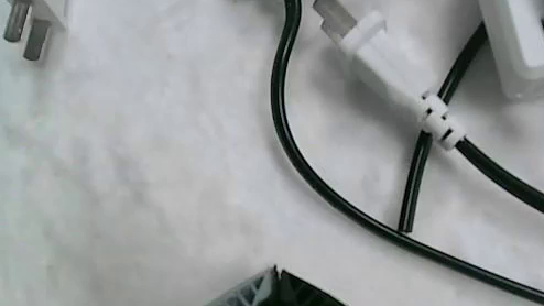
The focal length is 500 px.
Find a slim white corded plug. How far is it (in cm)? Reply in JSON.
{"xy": [372, 57], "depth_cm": 12.6}
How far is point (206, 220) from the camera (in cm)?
14.0
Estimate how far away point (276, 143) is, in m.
0.136
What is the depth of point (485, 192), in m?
0.122
